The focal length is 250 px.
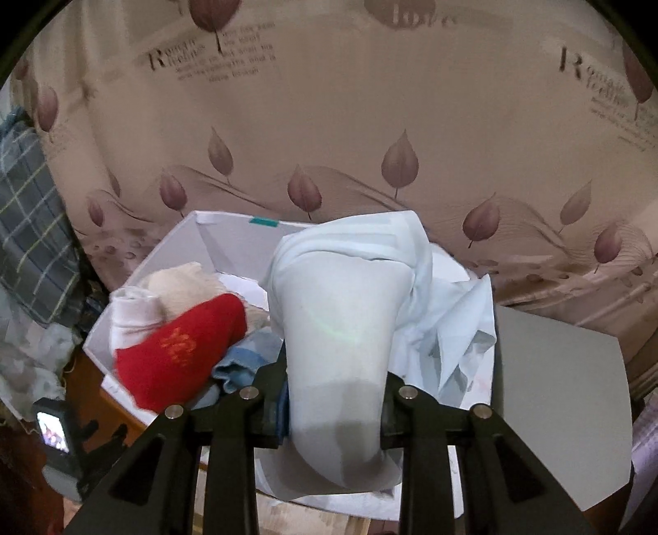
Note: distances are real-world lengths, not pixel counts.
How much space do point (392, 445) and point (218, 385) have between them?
0.185 m

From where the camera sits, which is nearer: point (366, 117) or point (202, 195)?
point (366, 117)

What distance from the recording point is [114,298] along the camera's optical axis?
158 mm

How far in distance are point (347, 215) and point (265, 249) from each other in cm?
16.3

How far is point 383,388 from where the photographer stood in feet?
0.275

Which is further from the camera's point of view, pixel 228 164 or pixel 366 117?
pixel 228 164

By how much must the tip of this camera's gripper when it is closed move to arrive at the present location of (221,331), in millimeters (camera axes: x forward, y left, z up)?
(70, 91, -8)

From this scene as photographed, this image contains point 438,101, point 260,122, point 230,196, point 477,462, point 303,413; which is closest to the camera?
point 477,462

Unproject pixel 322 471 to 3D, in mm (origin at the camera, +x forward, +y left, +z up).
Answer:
(71, 2, -68)

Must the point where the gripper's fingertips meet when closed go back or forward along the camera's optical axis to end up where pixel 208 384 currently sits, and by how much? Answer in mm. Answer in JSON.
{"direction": "forward", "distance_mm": 66}

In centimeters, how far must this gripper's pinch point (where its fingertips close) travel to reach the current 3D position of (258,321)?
17.4

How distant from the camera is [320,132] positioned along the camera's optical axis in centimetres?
31.2

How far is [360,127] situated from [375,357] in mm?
307

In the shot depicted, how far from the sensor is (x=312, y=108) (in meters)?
0.284

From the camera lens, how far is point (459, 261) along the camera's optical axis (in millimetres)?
430

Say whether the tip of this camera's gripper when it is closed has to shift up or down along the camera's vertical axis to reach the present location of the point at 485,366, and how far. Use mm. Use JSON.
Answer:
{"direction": "down", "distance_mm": 87}

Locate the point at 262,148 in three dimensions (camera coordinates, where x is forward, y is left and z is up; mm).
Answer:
(348, 102, 201)

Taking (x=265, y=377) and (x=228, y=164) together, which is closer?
(x=265, y=377)

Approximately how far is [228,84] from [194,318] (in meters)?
0.324

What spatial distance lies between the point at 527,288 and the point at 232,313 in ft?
1.641

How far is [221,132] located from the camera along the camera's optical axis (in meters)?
0.332

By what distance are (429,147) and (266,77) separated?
0.786 feet

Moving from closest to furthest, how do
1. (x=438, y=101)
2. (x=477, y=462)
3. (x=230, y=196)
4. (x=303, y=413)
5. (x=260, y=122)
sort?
(x=477, y=462) → (x=303, y=413) → (x=438, y=101) → (x=260, y=122) → (x=230, y=196)

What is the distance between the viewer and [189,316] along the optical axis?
192 millimetres

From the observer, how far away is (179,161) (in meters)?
0.376

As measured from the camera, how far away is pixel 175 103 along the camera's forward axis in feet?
0.954

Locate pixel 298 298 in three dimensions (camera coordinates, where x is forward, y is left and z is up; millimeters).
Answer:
(103, 12, -8)
